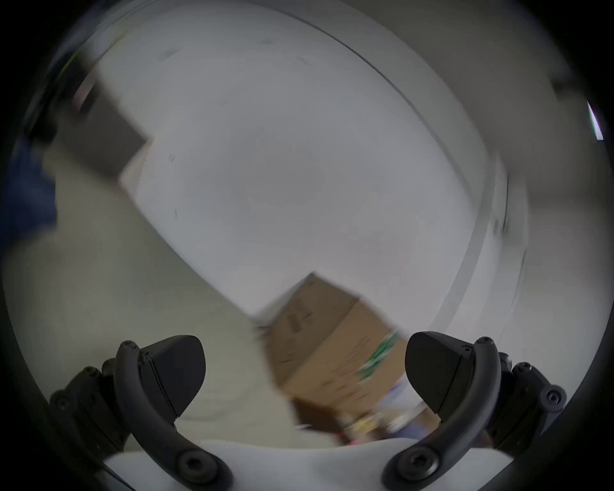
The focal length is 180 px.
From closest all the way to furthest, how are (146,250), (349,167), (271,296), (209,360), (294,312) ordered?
(209,360) → (146,250) → (294,312) → (271,296) → (349,167)

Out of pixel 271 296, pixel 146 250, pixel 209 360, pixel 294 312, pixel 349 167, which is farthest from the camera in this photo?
pixel 349 167

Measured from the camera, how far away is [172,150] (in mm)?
925

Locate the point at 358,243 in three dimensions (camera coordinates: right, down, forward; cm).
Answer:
(37.1, -2.0, 128.8)

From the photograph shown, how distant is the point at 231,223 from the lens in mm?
1068

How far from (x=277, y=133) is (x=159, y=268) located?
1108 mm

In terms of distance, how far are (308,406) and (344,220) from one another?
43.91 inches

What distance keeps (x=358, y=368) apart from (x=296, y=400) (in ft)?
0.915

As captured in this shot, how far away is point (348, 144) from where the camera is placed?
1245 millimetres

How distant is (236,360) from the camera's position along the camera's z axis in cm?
54.0

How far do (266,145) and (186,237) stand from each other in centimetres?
80.4

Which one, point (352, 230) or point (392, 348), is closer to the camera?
point (392, 348)

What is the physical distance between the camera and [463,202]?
1.641m

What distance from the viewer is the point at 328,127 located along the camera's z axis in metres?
1.203

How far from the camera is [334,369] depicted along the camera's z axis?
0.595m

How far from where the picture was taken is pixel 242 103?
3.376 ft

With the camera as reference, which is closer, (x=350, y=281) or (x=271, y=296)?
(x=271, y=296)

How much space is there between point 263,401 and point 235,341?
0.298 meters

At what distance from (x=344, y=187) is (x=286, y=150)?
0.486 metres

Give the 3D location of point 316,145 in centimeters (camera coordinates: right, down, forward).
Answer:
(6.7, -72.9, 118.6)

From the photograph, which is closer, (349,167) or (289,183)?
(289,183)

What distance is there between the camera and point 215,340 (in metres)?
0.560

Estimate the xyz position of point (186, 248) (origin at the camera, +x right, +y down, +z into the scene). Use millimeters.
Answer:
(-763, 15, 993)
